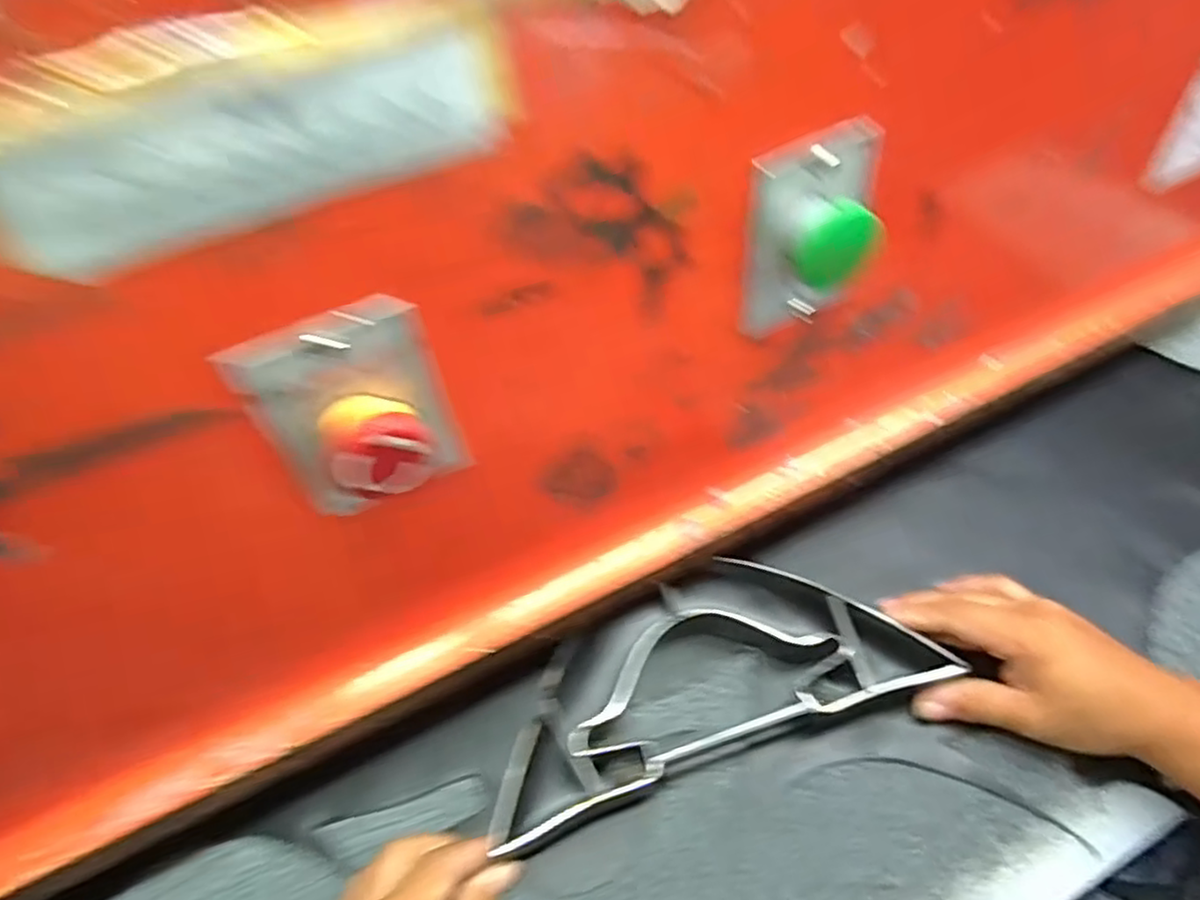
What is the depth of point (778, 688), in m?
0.399
